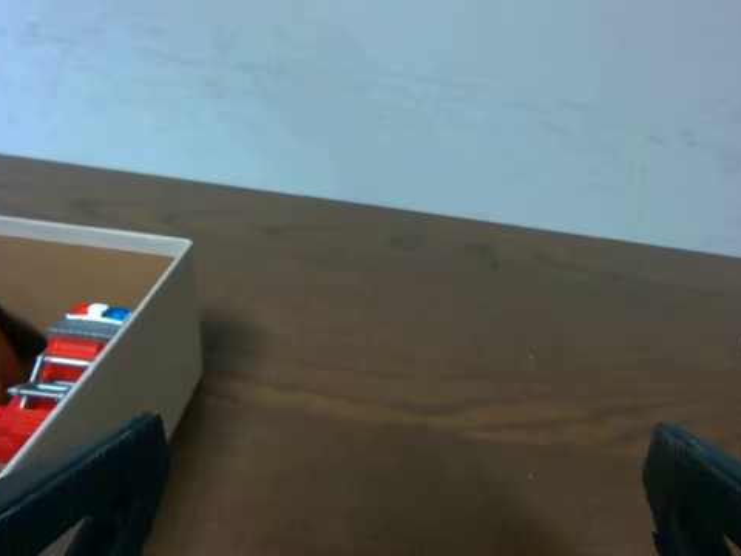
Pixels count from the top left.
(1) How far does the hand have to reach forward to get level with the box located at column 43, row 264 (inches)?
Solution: about 7 inches
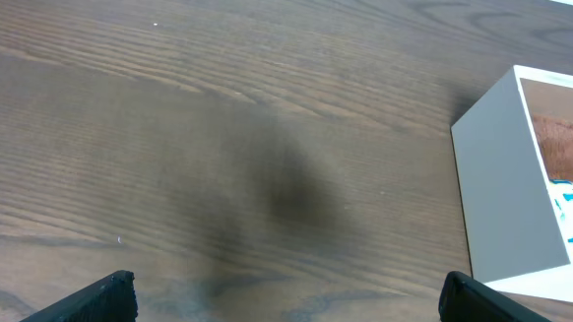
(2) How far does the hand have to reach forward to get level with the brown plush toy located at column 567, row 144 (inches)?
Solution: about 8 inches
